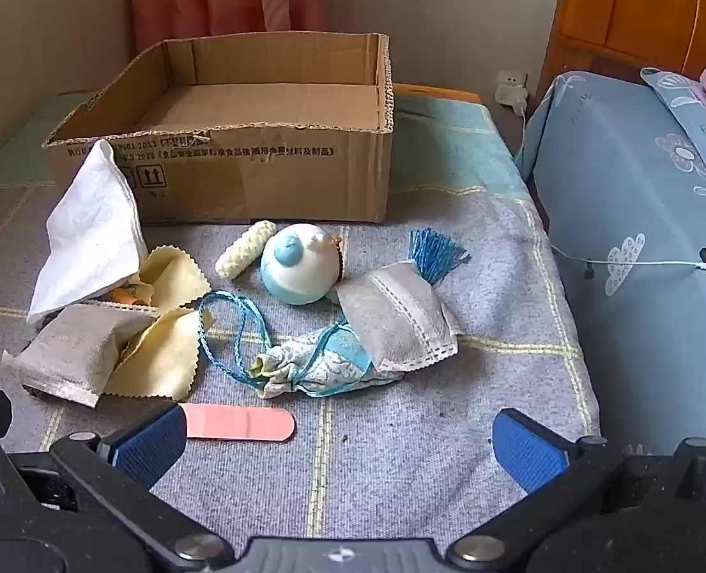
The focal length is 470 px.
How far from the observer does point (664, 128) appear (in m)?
0.828

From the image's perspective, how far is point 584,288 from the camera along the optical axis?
0.840m

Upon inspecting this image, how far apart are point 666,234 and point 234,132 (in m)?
0.627

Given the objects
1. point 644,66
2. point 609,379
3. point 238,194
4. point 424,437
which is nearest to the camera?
point 424,437

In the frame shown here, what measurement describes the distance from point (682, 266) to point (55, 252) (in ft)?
2.387

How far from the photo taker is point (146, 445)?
100 mm

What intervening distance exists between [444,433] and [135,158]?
0.875ft

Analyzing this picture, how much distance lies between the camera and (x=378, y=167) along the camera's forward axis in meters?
0.307

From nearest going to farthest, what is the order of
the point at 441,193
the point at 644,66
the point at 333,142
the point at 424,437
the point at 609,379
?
1. the point at 424,437
2. the point at 333,142
3. the point at 441,193
4. the point at 609,379
5. the point at 644,66

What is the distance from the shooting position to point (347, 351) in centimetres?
24.8

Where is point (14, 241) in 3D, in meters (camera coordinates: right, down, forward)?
(-0.287, -0.040, 0.330)

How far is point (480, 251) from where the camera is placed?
0.337 metres

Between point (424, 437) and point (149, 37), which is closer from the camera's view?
point (424, 437)

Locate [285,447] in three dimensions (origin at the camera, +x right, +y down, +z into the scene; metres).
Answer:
(-0.034, 0.082, 0.232)

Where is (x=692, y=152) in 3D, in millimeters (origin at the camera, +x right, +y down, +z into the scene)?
(699, -278, 768)

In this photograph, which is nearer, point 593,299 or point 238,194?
point 238,194

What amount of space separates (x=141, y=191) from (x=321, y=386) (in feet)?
0.660

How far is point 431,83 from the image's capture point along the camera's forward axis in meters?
1.250

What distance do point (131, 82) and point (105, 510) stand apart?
462 millimetres

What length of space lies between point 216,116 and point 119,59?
0.479 meters

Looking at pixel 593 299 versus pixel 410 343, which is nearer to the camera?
pixel 410 343

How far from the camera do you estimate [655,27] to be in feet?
2.880

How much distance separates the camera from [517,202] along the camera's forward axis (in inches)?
15.15
